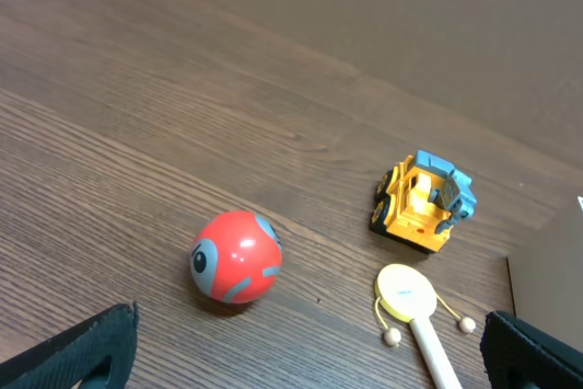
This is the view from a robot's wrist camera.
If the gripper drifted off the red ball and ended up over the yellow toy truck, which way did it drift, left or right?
Right.
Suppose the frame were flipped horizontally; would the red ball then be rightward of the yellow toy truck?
Yes.
